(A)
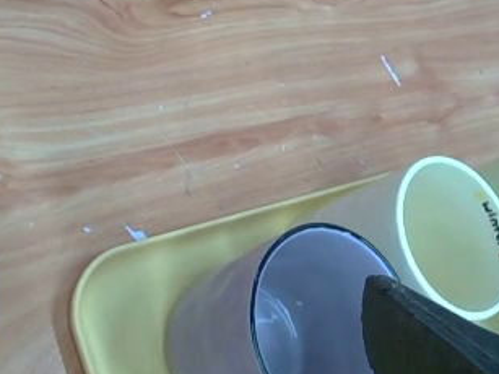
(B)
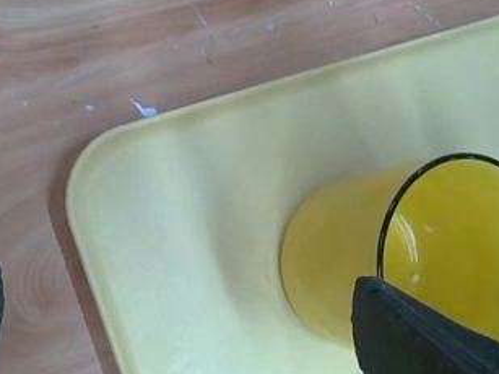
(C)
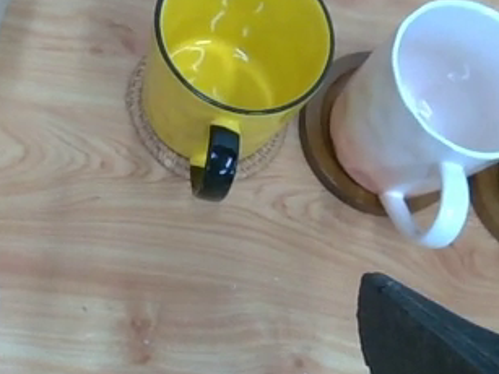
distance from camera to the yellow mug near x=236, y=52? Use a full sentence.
From the viewpoint of this photo, the yellow mug near x=236, y=52 is 39.2 centimetres away.

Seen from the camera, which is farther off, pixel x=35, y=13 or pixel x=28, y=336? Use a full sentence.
Of pixel x=35, y=13 and pixel x=28, y=336, the more distant from the viewpoint is pixel x=35, y=13.

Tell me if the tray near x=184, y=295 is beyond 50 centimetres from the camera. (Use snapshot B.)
no

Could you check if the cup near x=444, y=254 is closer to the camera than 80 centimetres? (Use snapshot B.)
yes

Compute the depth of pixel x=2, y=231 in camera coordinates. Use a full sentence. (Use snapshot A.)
The estimated depth of pixel x=2, y=231 from the camera is 29.0 centimetres.

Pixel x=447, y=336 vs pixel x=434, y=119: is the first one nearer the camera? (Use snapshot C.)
yes

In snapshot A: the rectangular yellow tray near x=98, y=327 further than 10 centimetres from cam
yes

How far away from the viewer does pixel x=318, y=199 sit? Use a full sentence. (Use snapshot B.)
From where the picture was taken, pixel x=318, y=199 is about 31.0 centimetres away.

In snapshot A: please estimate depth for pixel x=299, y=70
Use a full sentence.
Pixel x=299, y=70 appears at a camera distance of 43.5 centimetres.

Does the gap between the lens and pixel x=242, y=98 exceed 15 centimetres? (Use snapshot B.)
yes

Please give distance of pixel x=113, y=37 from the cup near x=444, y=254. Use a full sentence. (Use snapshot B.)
From pixel x=113, y=37 to the cup near x=444, y=254 it is 18.8 centimetres.

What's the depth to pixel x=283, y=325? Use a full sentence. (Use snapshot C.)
Pixel x=283, y=325 is at a depth of 36.4 centimetres.

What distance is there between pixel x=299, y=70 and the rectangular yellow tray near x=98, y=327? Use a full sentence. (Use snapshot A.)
Measured point to point, pixel x=299, y=70 and the rectangular yellow tray near x=98, y=327 are 22.7 centimetres apart.

